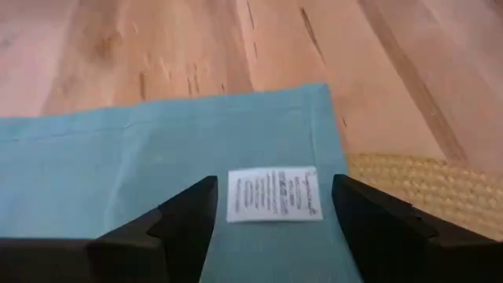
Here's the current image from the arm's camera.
Prompt: What is the longest measurement of the white care label?
A. 4.1 cm B. 2.4 cm
Response: A. 4.1 cm

Prompt: I need the width of the white care label.
Response: 2.5 cm.

Prompt: How far off is the white care label from whoever took this picture?
A. 11.4 cm B. 24.4 cm
Response: A. 11.4 cm

